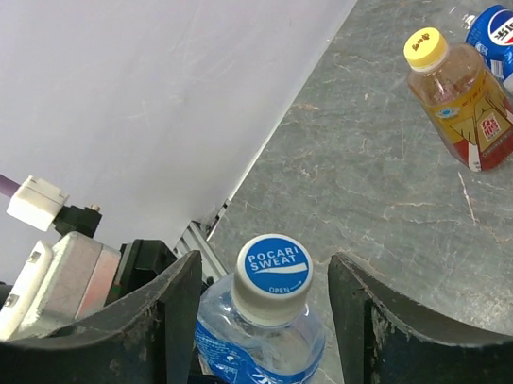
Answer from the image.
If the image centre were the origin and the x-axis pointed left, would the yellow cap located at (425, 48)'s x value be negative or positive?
negative
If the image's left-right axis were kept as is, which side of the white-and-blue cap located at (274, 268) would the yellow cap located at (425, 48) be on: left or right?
right
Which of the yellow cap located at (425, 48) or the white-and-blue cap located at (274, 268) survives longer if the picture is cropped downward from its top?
the white-and-blue cap
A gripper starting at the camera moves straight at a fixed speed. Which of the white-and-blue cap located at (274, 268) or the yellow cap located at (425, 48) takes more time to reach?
the yellow cap
